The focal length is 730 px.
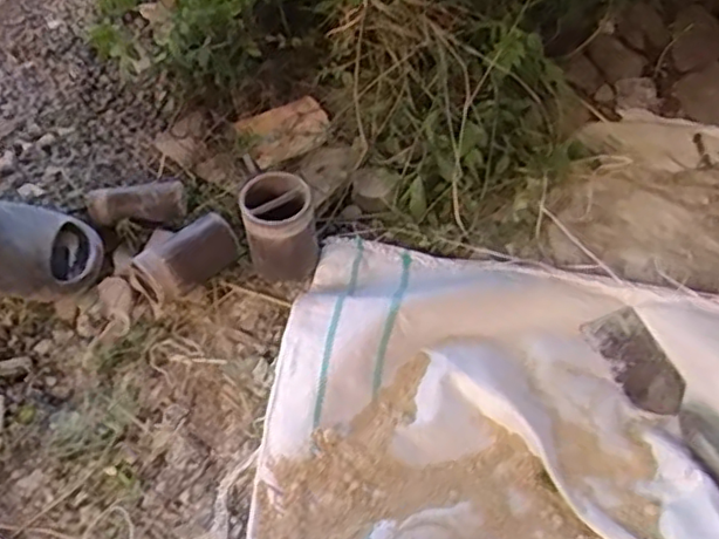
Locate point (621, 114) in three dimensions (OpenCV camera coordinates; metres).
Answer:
(0.355, -0.211, 0.989)

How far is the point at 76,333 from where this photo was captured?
0.82 metres

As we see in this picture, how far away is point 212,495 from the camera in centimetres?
69.6

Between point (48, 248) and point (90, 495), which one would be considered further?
point (48, 248)

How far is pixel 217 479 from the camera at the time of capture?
0.70 metres

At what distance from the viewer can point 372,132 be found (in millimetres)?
922

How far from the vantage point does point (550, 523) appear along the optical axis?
674mm

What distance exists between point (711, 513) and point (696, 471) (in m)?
0.05

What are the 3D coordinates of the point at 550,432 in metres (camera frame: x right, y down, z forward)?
(0.192, 0.163, 0.721)

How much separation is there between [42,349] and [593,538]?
598 millimetres

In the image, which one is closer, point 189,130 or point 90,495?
point 90,495

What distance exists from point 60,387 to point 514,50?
0.65 m

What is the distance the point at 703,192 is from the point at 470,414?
1.482ft

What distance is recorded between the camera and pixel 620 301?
0.82m

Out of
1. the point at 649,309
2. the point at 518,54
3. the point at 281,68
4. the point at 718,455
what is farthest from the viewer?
the point at 281,68

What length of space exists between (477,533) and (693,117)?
0.69 meters

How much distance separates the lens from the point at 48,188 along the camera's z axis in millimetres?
919

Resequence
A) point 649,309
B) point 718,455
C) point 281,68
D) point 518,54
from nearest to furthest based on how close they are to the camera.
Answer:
point 718,455 < point 649,309 < point 518,54 < point 281,68

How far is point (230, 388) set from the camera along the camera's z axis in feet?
2.50

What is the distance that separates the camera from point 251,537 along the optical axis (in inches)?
26.06

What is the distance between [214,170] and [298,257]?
0.631ft

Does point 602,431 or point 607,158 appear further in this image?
point 607,158

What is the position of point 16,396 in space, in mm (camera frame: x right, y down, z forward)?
(-353, 131, 766)
